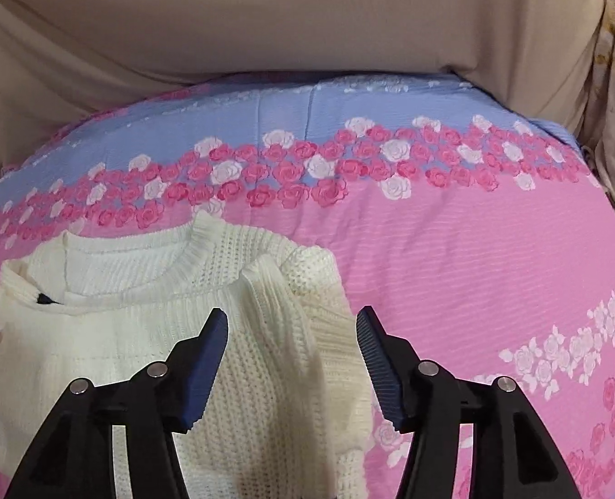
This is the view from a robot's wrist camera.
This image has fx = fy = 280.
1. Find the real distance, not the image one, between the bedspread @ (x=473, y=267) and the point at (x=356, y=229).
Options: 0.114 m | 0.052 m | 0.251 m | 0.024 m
0.114 m
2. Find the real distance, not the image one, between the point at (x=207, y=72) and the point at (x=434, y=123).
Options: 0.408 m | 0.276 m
0.408 m
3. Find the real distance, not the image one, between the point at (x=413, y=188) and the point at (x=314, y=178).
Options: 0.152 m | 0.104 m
0.104 m
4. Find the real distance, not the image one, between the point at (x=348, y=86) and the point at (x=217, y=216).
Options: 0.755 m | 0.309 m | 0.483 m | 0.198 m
0.309 m
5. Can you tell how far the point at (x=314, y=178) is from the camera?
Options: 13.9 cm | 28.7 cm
28.7 cm
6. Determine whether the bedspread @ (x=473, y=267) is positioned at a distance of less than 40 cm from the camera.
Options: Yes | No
Yes
